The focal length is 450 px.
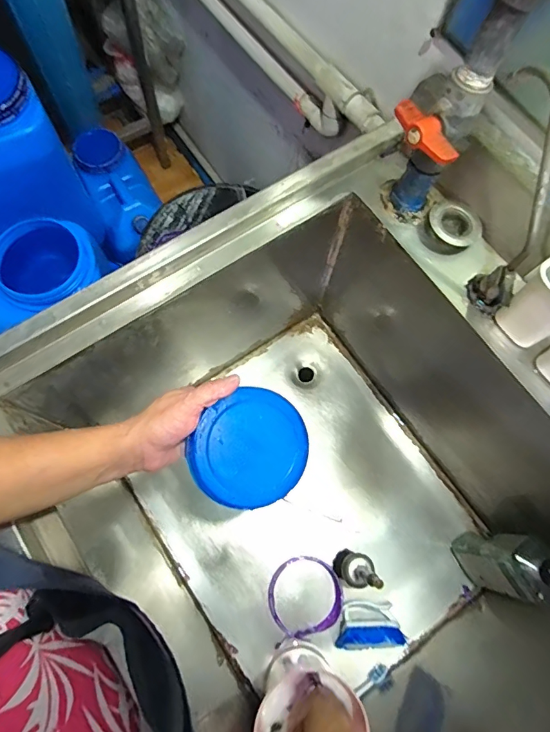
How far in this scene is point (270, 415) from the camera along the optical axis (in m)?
0.454

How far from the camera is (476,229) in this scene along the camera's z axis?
581 millimetres

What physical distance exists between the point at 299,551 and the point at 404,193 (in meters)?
0.642

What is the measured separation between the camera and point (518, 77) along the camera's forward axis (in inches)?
17.00

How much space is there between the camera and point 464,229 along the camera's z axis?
584mm

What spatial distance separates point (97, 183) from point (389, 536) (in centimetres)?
110.8

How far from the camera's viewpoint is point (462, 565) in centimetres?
81.2

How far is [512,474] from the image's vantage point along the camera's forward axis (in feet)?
2.836

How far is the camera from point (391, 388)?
1.017 meters

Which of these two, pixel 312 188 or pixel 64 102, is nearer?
pixel 312 188

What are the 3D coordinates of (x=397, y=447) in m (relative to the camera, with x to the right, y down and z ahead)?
(0.247, 0.165, 0.908)

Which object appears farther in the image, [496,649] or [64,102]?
[64,102]

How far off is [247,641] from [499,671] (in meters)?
0.429

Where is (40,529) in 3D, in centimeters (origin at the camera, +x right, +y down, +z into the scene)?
(-24.1, 16.9, 46.2)

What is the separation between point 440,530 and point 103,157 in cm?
119.0

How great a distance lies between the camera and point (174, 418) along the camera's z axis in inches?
16.16

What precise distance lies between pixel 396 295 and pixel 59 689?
0.916 m

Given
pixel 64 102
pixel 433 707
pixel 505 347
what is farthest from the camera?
pixel 64 102

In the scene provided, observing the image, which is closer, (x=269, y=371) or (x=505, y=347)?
(x=505, y=347)

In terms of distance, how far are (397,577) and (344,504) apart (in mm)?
168

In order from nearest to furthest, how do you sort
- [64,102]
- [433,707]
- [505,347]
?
[505,347] → [433,707] → [64,102]

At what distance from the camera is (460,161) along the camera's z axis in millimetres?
582

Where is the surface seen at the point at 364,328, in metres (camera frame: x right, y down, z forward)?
(0.208, -0.087, 1.039)
